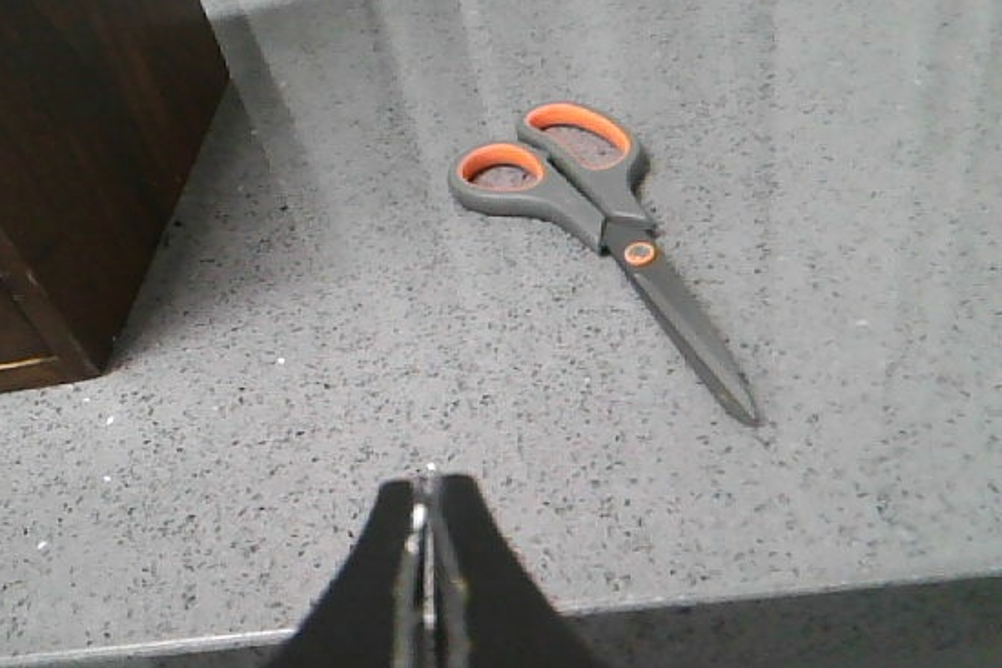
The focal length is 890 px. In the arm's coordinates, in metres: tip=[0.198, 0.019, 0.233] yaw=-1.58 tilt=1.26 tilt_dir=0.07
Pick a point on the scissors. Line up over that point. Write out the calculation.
Scissors: pixel (574, 168)
Where the gripper would land: below the image
Offset right in the image: about 0.040 m
Offset up in the image: about 0.251 m
Image right, in the arm's axes = (cos(yaw), sin(yaw)) = (cos(-1.58), sin(-1.58)) = (-0.009, -1.000)
Image up, in the arm's axes = (-sin(yaw), cos(yaw)) = (1.000, -0.009)
Move = offset right * image right + offset up * image up = 0.040 * (-0.009, -1.000) + 0.251 * (1.000, -0.009) = (0.251, -0.042) m
New position = tip + move = (0.198, 0.019) + (0.251, -0.042) = (0.449, -0.023) m
Length of the move = sqrt(0.251^2 + (-0.042)^2) = 0.254 m
Lined up before the move (within 0.02 m)? 0.254 >= 0.02, so no
